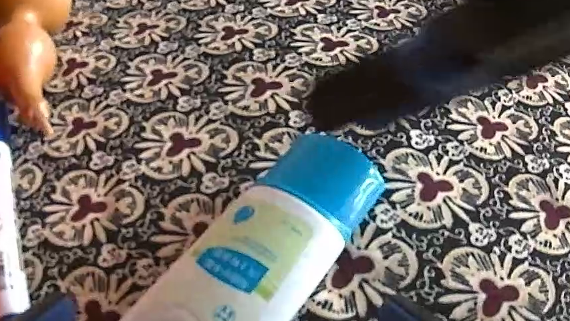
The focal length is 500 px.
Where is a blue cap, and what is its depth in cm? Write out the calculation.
Position in the image: (324, 182)
Opposite edges: (286, 152), (372, 207)
Span in the image = sqrt((372 - 286)**2 + (207 - 152)**2) = 102 px
Real span ~ 3.2 cm
Depth = focal length * real span / span in the image = 500 * 3.2 / 102 = 15.7 cm
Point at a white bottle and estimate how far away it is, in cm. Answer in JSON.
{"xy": [217, 303], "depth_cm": 12.3}
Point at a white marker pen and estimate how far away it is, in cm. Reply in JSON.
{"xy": [1, 216], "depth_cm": 18.0}
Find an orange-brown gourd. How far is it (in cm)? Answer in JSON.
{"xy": [23, 29], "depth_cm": 23.1}
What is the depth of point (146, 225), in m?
0.184
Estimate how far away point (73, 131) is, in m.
0.223
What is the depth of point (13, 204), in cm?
18.8
